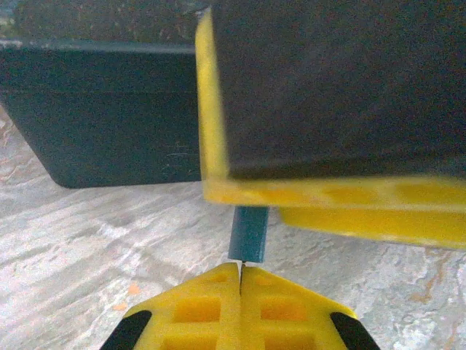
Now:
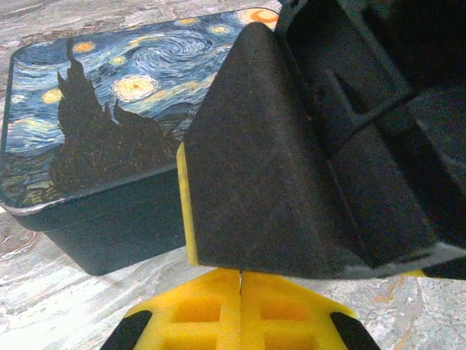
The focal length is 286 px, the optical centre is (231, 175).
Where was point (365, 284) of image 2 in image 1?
[399, 280]
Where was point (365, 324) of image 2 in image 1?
[400, 328]
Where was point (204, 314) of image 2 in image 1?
moved
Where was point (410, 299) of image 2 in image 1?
[450, 300]
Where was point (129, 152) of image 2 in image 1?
moved
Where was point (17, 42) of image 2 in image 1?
out of view
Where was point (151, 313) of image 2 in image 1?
on the gripper
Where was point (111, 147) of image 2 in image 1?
moved
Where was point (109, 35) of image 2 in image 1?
out of view
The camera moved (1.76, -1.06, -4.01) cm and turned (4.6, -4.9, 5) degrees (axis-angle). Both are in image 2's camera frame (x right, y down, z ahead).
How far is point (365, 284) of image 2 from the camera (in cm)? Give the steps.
Match in image 1: (399, 280)
Lens distortion: small
Without the rotation = (399, 280) rotated by (-4.6, 4.9, -5) degrees = (451, 296)
Parallax in x = 451 - 365 = 86 px
Pixels from centre = 451 - 231 = 220 px
Depth = (focal length × move right - pixels from centre × move ahead) / parallax = (286 × 1.76 - 220 × (-4.01)) / 86 = (503.36 - (-882.2)) / 86 = 1385.56 / 86 = 16.1 cm
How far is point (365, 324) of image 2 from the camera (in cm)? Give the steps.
Match in image 1: (400, 328)
Lens distortion: small
Without the rotation = (400, 328) rotated by (-4.6, 4.9, -5) degrees = (460, 351)
Parallax in x = 460 - 365 = 95 px
Pixels from centre = 460 - 231 = 229 px
Depth = (focal length × move right - pixels from centre × move ahead) / parallax = (286 × 1.76 - 229 × (-4.01)) / 95 = (503.36 - (-918.29)) / 95 = 1421.65 / 95 = 15.0 cm
